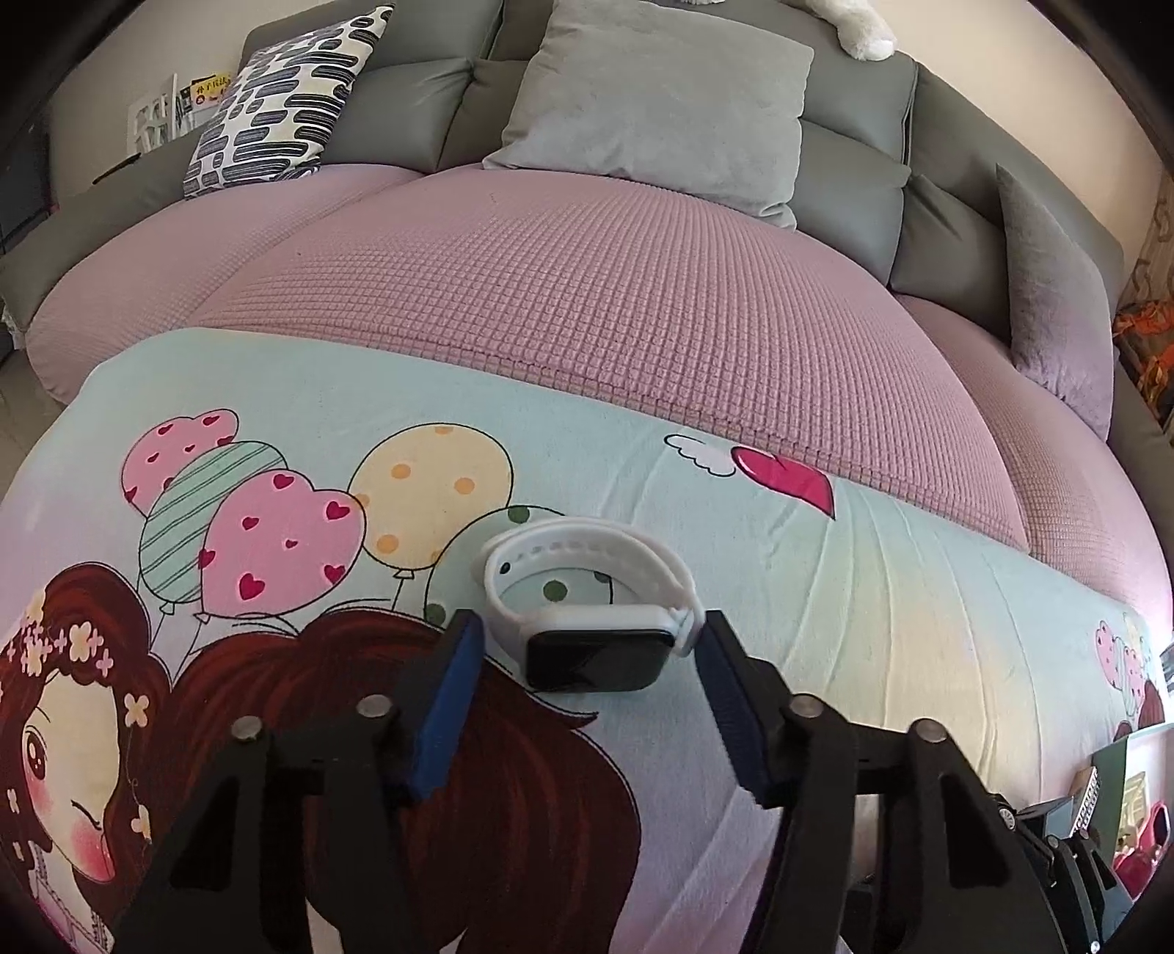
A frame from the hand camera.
1. The white smartwatch less wide than 3.6 inches?
Yes
2. Which is the far one, the white smartwatch or the cartoon-print blanket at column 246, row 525?
The cartoon-print blanket
